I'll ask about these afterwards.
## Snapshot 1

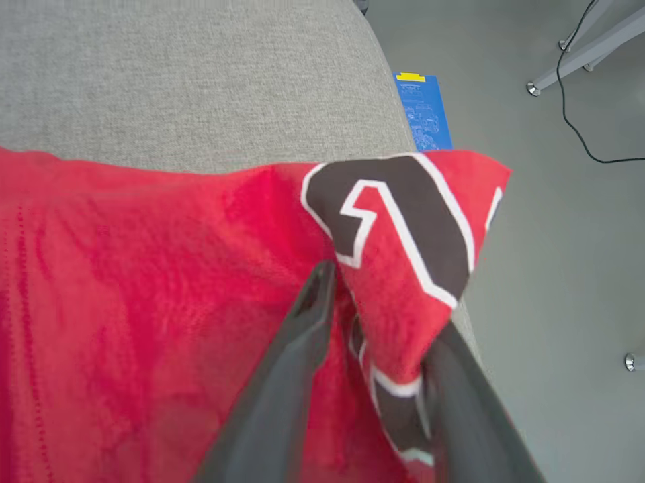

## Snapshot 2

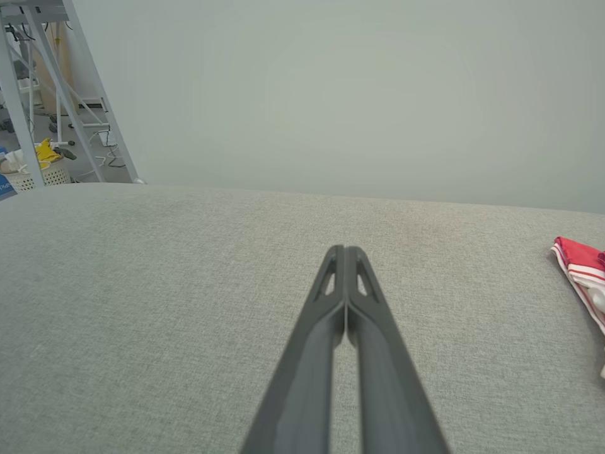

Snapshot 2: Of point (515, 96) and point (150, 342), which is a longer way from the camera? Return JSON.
{"value": "point (515, 96)"}
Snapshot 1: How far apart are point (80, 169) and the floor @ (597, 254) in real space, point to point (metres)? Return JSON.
{"value_m": 1.076}
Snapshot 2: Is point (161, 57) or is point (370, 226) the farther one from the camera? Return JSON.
{"value": "point (161, 57)"}
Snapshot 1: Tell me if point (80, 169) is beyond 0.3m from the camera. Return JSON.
{"value": false}
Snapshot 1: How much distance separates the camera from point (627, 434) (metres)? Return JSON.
{"value_m": 0.723}
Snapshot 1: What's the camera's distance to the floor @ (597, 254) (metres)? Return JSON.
{"value_m": 0.813}
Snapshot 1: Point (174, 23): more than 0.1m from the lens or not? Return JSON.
{"value": true}
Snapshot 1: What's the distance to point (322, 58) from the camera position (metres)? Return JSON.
{"value_m": 0.227}
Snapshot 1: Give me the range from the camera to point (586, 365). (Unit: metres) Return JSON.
{"value_m": 0.759}
